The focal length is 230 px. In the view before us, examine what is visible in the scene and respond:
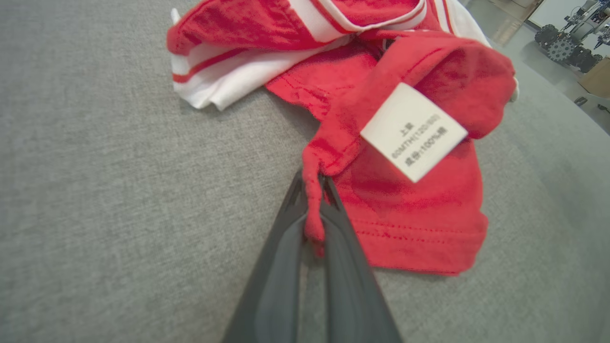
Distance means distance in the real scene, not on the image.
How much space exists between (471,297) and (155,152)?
157 millimetres

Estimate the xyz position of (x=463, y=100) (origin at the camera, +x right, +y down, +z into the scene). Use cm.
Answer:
(7.8, -3.1, 11.2)

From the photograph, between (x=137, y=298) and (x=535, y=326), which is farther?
(x=535, y=326)

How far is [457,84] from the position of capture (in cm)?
10.8

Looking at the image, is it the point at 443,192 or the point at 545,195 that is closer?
the point at 443,192

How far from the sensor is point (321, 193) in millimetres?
88

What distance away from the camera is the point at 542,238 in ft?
0.467

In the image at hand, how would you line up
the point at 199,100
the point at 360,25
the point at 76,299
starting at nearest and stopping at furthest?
the point at 76,299 < the point at 199,100 < the point at 360,25

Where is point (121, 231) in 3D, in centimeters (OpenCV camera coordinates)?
(-6.3, 2.4, 7.7)

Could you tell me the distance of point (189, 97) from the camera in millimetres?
108

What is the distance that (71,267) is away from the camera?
0.068 meters

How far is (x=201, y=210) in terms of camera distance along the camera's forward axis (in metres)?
0.089

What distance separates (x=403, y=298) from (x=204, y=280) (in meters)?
0.079

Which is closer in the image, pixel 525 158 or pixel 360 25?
pixel 360 25

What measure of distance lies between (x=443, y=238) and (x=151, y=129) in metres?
0.138

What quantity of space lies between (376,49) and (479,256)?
140 mm

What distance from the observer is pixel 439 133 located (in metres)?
0.082

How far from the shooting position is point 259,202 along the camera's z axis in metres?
0.097

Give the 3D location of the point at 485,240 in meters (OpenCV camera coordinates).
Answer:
(0.100, 0.043, 0.124)

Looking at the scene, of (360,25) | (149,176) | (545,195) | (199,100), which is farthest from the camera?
(545,195)

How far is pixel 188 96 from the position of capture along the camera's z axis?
10.6 cm

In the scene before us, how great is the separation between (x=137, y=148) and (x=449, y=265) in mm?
144

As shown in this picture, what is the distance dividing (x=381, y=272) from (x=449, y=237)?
0.034 meters
